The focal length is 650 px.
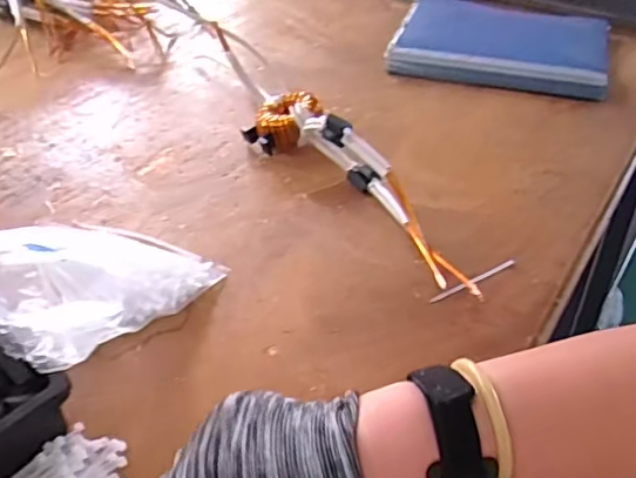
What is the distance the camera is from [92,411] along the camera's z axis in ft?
1.736

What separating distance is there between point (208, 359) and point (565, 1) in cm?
88.1

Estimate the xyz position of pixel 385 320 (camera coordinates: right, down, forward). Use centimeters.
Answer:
(6.2, 7.4, 59.3)

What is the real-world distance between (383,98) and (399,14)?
0.244 metres

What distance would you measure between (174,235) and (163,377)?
0.184 meters

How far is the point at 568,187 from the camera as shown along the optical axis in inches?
28.25

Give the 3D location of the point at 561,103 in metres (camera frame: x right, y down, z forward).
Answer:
(0.331, -0.183, 0.861)

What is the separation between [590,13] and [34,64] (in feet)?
2.811

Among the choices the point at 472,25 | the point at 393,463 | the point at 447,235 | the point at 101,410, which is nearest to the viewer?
the point at 393,463

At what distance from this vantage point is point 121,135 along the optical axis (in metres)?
0.846

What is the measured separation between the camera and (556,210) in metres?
0.690

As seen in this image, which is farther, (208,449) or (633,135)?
(633,135)

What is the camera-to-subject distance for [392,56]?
936 mm

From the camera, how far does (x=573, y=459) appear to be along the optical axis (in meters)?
0.317

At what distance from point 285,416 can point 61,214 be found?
1.621 feet

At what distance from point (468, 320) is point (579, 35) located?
62.2 centimetres

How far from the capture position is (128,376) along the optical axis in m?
0.557

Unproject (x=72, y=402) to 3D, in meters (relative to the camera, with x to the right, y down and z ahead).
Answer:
(-0.194, 0.130, 0.534)

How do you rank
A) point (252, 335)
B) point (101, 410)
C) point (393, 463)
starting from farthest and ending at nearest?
point (252, 335) > point (101, 410) > point (393, 463)

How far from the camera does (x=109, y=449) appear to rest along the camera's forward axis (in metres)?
0.500

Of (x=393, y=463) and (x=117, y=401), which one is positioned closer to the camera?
(x=393, y=463)

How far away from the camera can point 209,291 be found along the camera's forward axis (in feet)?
2.066

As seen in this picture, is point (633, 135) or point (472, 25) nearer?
point (633, 135)
